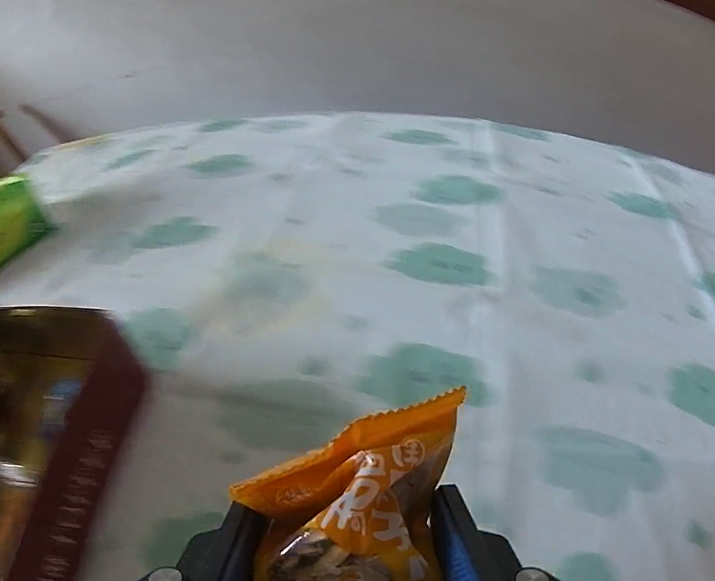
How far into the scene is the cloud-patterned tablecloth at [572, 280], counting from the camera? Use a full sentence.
The distance between the lens and the cloud-patterned tablecloth at [572, 280] is 26.8 cm.

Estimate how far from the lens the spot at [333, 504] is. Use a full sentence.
The spot at [333, 504] is at a depth of 8.8 cm.

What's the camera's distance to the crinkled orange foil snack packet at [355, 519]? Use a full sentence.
From the viewpoint of this photo, the crinkled orange foil snack packet at [355, 519] is 8.6 cm away.

